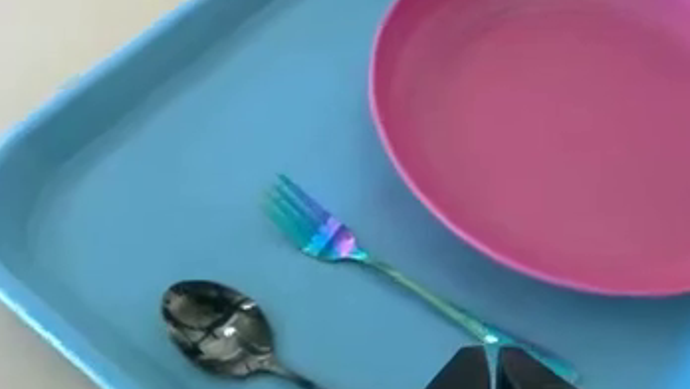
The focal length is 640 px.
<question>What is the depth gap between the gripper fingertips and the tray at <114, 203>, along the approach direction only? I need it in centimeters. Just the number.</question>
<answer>22.0</answer>
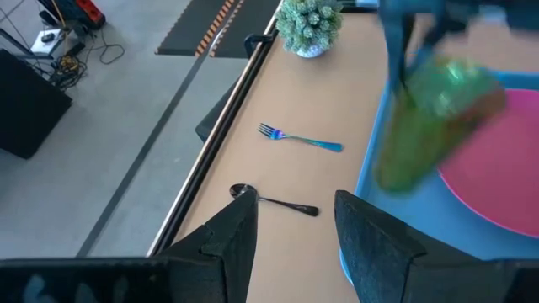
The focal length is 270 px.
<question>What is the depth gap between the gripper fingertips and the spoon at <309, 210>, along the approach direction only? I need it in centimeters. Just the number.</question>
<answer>32.7</answer>
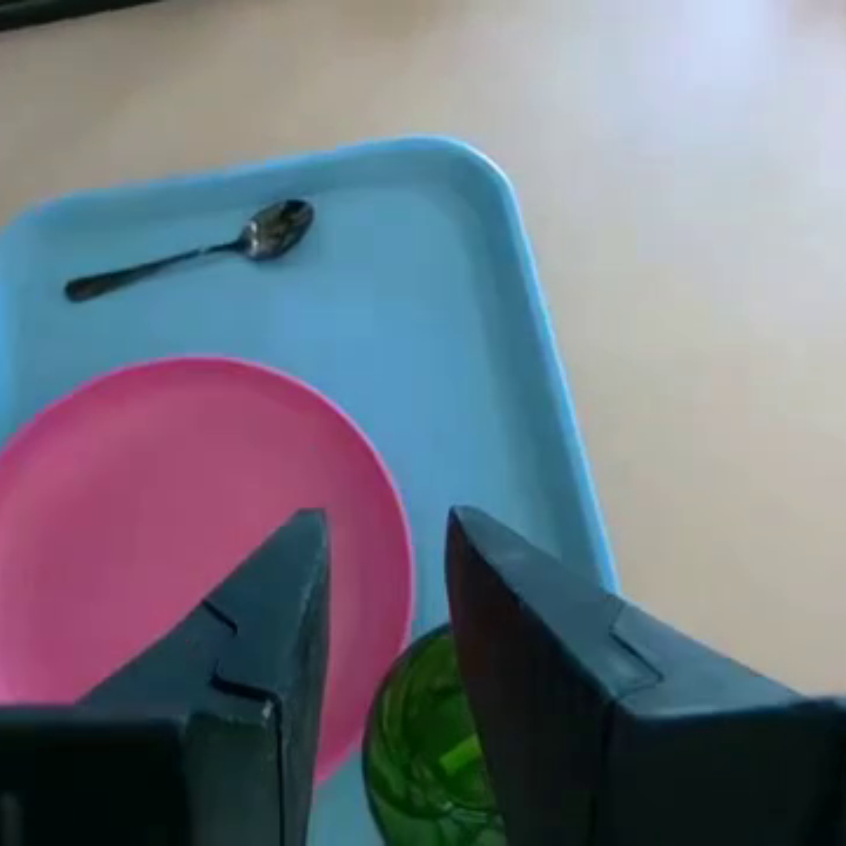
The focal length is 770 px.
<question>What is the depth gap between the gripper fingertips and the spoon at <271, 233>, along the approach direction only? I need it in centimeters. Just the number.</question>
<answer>41.1</answer>
